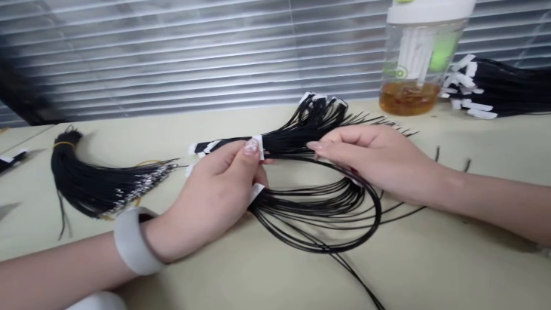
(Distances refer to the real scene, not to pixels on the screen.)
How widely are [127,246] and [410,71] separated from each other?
37.4 centimetres

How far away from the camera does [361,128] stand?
0.21 metres

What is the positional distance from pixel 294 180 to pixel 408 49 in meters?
0.25

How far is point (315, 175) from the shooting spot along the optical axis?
273mm

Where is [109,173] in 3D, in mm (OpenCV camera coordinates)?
(-209, 30, 320)

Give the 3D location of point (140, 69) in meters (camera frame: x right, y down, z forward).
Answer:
(-0.248, -0.211, 0.452)

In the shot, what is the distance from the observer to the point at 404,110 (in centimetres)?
34.8

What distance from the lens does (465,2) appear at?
0.24 m

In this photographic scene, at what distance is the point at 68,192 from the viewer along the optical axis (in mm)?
305

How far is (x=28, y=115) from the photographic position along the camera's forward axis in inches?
20.46

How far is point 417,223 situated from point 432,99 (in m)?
0.24

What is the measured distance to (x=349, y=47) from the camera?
48.4 centimetres

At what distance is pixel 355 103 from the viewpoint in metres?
0.41

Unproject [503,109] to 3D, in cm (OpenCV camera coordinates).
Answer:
(30.0, -8.0, 31.1)

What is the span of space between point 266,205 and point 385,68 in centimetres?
28.7

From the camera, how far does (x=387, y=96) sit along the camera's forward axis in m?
0.35

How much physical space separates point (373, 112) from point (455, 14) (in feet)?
0.54

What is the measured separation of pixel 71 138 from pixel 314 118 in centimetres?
39.3
